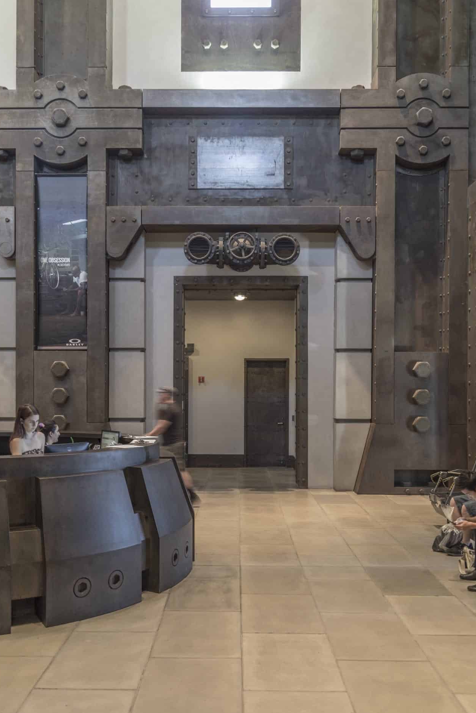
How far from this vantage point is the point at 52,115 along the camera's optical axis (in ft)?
32.7

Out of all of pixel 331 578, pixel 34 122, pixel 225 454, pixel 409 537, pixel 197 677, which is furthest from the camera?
pixel 225 454

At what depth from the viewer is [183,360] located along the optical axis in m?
10.4

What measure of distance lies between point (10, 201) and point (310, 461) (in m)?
6.65

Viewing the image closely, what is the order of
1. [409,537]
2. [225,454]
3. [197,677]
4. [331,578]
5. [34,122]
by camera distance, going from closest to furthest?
[197,677] → [331,578] → [409,537] → [34,122] → [225,454]

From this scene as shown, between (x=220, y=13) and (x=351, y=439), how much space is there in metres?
7.45

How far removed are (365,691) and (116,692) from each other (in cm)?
148

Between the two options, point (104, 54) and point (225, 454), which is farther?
point (225, 454)

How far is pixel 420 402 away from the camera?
32.2 feet

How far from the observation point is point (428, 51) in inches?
408

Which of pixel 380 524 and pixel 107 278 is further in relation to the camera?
pixel 107 278

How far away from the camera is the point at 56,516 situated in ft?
15.7

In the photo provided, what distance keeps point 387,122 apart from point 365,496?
6.04 meters

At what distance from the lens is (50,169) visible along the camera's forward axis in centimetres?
1023

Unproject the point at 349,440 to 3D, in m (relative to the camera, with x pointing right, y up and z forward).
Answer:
(1.85, -1.39, 10.23)

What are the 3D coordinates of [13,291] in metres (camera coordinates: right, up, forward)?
(-3.72, 1.07, 10.22)

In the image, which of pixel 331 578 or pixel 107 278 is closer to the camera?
pixel 331 578

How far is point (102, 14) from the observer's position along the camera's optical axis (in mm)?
9989

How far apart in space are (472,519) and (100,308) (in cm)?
658

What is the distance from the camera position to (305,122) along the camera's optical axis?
10.3 meters

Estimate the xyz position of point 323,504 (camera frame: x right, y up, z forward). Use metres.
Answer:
(1.28, -2.22, 9.24)

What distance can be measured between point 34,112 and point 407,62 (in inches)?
245

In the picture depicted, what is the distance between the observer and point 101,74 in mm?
10021
